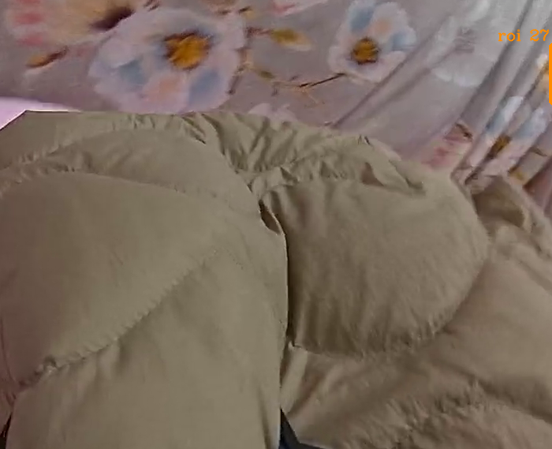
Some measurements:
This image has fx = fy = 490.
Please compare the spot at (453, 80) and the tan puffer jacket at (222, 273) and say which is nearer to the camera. The tan puffer jacket at (222, 273).
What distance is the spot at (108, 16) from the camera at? 0.558 m.
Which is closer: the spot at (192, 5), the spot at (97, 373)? The spot at (97, 373).
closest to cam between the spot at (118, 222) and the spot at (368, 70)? The spot at (118, 222).
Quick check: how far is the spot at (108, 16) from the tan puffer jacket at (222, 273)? 0.557 m.
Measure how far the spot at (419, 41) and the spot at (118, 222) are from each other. 0.829 m.
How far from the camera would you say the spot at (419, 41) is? 0.810 m.
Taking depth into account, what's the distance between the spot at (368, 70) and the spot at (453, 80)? 0.199 m.
